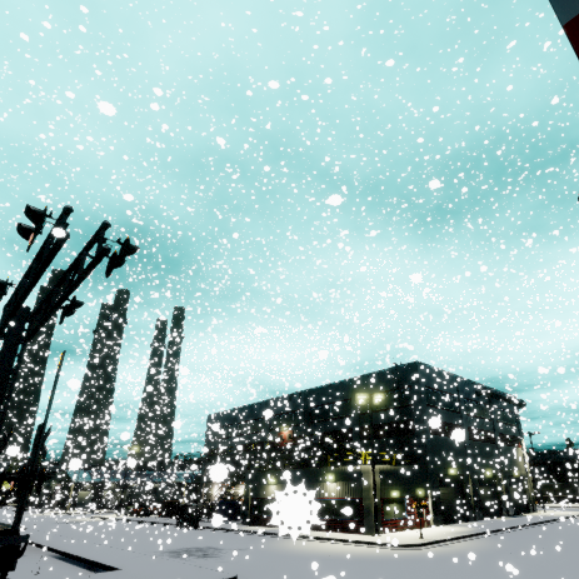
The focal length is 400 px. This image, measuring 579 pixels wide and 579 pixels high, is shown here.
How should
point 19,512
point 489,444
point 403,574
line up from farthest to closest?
1. point 489,444
2. point 403,574
3. point 19,512

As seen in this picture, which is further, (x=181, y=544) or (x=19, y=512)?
(x=181, y=544)

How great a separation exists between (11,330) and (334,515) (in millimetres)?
26776

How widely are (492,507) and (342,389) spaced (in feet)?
68.4

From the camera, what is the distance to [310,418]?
156 feet

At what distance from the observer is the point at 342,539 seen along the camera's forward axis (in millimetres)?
25200

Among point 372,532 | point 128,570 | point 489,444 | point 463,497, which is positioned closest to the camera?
point 128,570

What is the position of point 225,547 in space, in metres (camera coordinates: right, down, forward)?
(-4.06, 17.03, 25.26)

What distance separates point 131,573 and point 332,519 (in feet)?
60.9

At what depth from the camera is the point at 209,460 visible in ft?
201

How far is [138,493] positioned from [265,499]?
5390cm

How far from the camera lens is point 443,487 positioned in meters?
34.9

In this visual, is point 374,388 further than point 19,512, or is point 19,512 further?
point 374,388

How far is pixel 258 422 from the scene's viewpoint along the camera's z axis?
2194 inches

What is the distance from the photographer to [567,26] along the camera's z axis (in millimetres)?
3195

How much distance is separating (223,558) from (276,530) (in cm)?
1252

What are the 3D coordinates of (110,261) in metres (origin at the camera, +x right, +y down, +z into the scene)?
(-4.21, -0.56, 10.35)

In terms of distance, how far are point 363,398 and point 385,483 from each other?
6955mm

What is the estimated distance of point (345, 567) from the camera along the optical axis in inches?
680

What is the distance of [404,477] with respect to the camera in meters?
31.4

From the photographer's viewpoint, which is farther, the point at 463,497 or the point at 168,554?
the point at 463,497

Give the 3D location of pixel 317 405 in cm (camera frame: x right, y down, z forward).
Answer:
(362, 1445, 4747)

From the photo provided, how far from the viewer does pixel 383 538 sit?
81.8 ft
